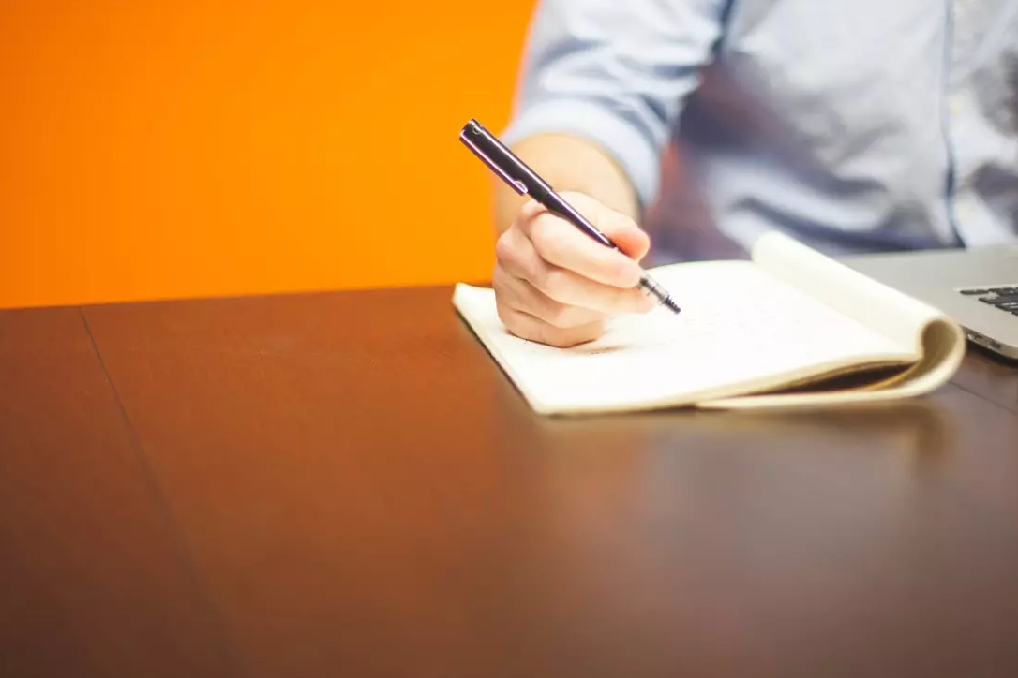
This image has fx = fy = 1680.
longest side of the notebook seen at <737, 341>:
21.7 centimetres
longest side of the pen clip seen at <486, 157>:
4.4 centimetres
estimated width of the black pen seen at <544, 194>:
1.0 centimetres
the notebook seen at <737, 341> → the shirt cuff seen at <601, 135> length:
30.3 centimetres
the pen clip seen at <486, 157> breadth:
0.4 centimetres
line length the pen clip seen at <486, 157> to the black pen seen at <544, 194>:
4.1 centimetres
